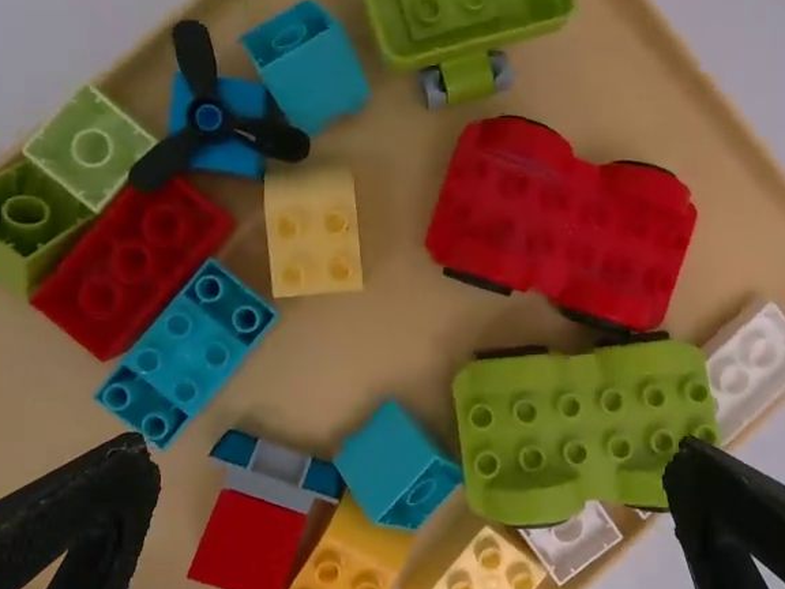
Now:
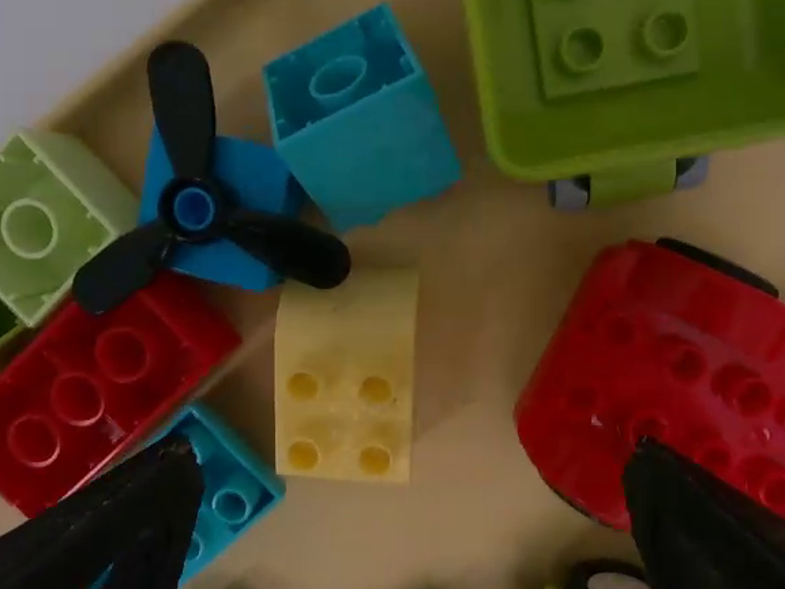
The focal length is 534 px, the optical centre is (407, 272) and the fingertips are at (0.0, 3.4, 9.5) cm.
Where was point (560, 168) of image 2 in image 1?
[423, 56]
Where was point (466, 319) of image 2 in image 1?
[386, 193]
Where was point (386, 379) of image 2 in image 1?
[341, 215]
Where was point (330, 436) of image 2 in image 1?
[308, 261]
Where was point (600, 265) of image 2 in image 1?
[462, 136]
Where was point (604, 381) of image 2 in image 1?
[476, 201]
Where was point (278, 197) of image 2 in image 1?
[260, 108]
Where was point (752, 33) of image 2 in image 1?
out of view
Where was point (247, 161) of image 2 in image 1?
[238, 90]
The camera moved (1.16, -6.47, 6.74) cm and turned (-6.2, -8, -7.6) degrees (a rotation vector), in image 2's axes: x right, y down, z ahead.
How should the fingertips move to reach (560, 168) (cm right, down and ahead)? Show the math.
In image 1: (423, 56)
Lens distortion: small
Corrected for the turn = (423, 56) rotated by (6.2, 8, 7.6) degrees = (536, -10)
Disparity in y = -10 - 168 = -178 px
Pixels from centre = -10 - 272 = -282 px
Depth = (focal length * move down - pixels from centre * move ahead) / disparity = (534 * (-6.47) - (-282) * 6.74) / (-178) = (-3454.98 - (-1900.68)) / (-178) = -1554.3 / (-178) = 8.7 cm
Right of the camera = (x - centre x) * depth / focal length = (560 - 407) * 8.7 / 534 = 2.5 cm
Down from the camera = (y - centre y) * depth / focal length = (168 - 272) * 8.7 / 534 = -1.7 cm
Offset = (right, down, depth) - fingertips = (2.5, -1.7, 8.7) - (0.0, 3.4, 9.5) = (2.5, -5.1, -0.8) cm
Would the fingertips close on that exact spot? no
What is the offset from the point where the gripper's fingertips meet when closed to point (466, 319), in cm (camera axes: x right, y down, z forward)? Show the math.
In image 1: (386, 193)
Lens distortion: small
Corrected for the turn = (386, 193) rotated by (6.2, 8, 7.6) degrees = (476, 135)
Disparity in y = 135 - 319 = -184 px
Pixels from centre = 135 - 272 = -137 px
Depth = (focal length * move down - pixels from centre * move ahead) / disparity = (534 * (-6.47) - (-137) * 6.74) / (-184) = (-3454.98 - (-923.38)) / (-184) = -2531.6 / (-184) = 13.8 cm
Right of the camera = (x - centre x) * depth / focal length = (466 - 407) * 13.8 / 534 = 1.5 cm
Down from the camera = (y - centre y) * depth / focal length = (319 - 272) * 13.8 / 534 = 1.2 cm
Offset = (right, down, depth) - fingertips = (1.5, 1.2, 13.8) - (0.0, 3.4, 9.5) = (1.5, -2.2, 4.3) cm
Would the fingertips close on that exact spot? no
